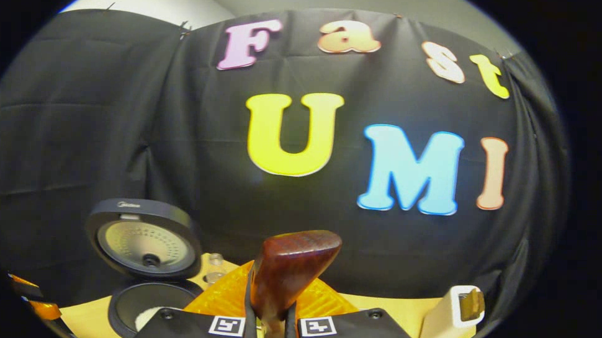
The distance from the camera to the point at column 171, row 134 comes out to 0.747 m.
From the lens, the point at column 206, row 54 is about 0.751 m away.
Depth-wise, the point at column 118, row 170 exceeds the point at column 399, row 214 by 0.134 m.
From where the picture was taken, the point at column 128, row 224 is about 0.225 m away.
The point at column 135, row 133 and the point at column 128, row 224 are 0.785 m apart.
